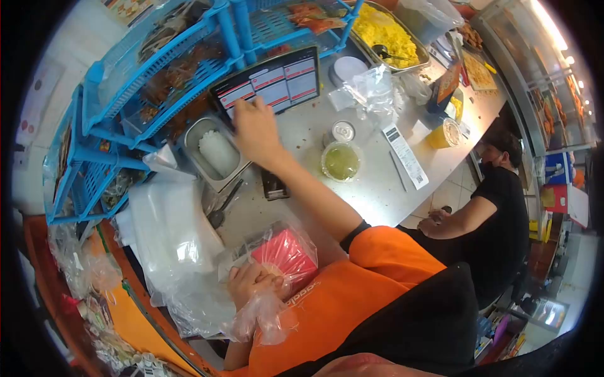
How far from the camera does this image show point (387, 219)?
0.501 meters

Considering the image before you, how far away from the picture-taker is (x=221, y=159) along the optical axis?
440 mm

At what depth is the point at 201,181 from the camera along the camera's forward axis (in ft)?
1.302

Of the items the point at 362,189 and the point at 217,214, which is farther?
the point at 362,189

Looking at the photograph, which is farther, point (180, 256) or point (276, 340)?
point (180, 256)

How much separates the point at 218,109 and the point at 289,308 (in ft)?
1.391

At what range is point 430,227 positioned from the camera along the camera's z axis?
818 millimetres

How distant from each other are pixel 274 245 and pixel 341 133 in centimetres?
26.8

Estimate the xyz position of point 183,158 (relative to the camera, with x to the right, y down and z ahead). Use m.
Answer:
(-0.317, -0.079, 0.413)

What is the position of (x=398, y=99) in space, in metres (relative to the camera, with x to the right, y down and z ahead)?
(0.285, -0.286, 0.522)

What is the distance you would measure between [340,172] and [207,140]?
13.08 inches

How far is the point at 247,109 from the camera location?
0.306 m

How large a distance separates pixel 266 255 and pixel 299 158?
264 mm

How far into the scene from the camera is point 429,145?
51.7cm

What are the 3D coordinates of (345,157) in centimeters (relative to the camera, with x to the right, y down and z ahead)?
(7.6, -6.7, 39.4)

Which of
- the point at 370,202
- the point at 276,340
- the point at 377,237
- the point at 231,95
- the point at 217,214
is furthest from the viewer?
the point at 370,202

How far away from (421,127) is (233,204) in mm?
601

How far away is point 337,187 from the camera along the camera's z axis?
49.3 cm

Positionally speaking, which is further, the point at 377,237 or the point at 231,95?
the point at 231,95

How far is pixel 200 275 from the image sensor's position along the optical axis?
414 millimetres

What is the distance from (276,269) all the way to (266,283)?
4.4 cm

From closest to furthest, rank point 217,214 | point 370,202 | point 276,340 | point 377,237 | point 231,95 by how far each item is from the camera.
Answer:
1. point 276,340
2. point 377,237
3. point 231,95
4. point 217,214
5. point 370,202

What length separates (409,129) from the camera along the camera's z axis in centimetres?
51.8
